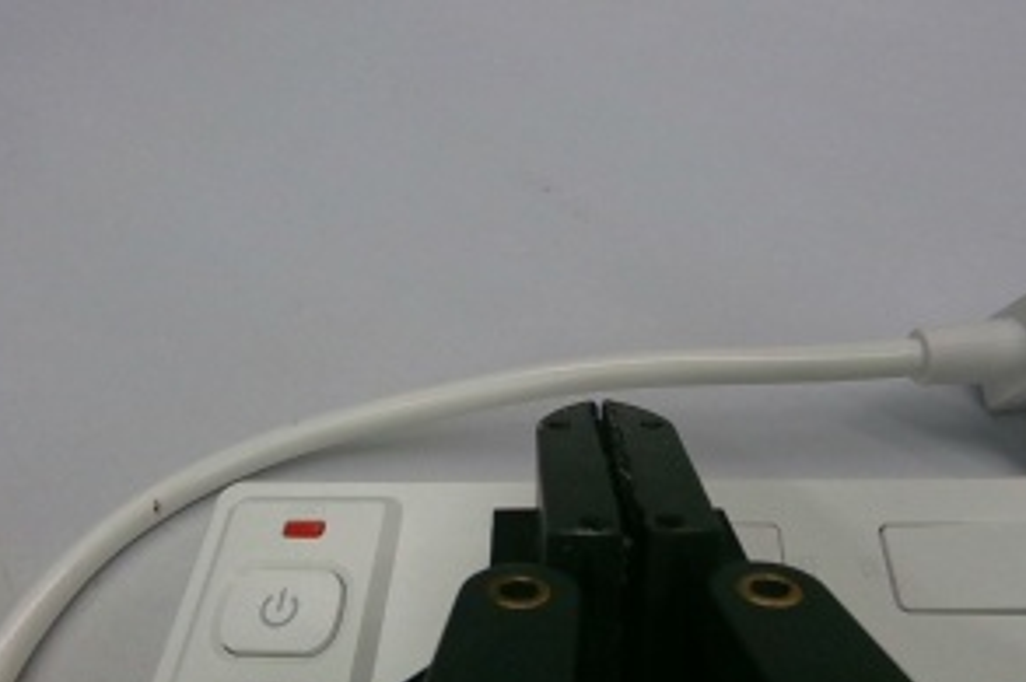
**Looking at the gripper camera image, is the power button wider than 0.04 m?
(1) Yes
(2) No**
2

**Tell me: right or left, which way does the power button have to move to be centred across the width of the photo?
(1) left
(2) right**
2

